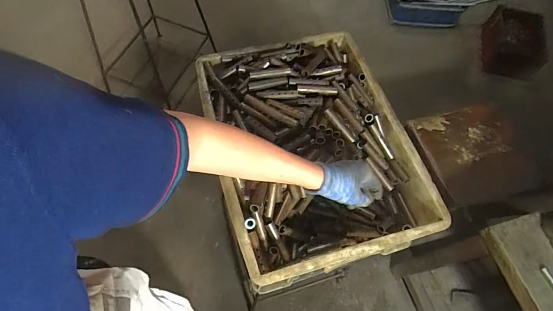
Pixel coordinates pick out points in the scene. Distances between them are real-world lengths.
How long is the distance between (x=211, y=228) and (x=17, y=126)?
1260 mm

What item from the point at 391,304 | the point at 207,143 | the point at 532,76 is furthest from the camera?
the point at 532,76

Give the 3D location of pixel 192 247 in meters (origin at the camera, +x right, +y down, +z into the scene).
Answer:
(-0.339, 0.374, 1.331)

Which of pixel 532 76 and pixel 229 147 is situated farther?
pixel 532 76

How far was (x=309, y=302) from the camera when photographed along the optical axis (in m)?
1.229

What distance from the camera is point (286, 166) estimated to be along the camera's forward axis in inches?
17.56

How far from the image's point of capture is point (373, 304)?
123.0 cm

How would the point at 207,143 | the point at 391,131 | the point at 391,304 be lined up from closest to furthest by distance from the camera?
the point at 207,143 < the point at 391,131 < the point at 391,304

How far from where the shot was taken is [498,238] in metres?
0.747

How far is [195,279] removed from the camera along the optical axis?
4.155ft

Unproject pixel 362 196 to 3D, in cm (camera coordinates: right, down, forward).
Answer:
(13.6, 6.5, 51.9)

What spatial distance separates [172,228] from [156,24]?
3.539ft

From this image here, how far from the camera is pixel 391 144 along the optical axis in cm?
62.6

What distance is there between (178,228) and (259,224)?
91.5cm

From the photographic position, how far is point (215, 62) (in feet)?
2.259

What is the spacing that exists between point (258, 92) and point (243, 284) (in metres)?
0.881

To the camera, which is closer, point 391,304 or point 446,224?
point 446,224

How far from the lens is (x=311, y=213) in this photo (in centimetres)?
64.0

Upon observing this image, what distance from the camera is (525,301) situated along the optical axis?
0.699 m

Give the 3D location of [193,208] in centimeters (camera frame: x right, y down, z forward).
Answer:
(-35.2, 22.3, 139.1)

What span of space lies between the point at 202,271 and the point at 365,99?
96.4 centimetres

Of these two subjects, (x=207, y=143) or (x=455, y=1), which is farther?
(x=455, y=1)

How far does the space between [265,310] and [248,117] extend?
89.2 centimetres
